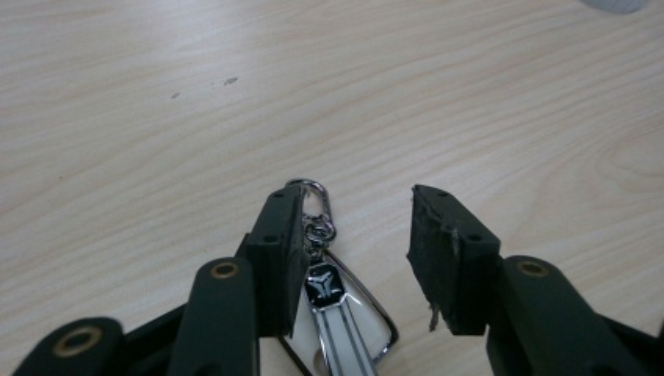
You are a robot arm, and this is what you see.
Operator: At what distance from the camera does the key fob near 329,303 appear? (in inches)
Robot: It's roughly 4.7 inches from the lens.
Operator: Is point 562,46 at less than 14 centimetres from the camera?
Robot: nope
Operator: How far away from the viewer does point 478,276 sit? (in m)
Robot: Maybe 0.073 metres.
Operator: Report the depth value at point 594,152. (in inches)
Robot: Its depth is about 7.4 inches.
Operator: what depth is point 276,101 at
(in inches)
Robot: Its depth is about 7.9 inches.
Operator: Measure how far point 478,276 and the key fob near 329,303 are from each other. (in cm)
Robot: Looks like 6.0 centimetres.
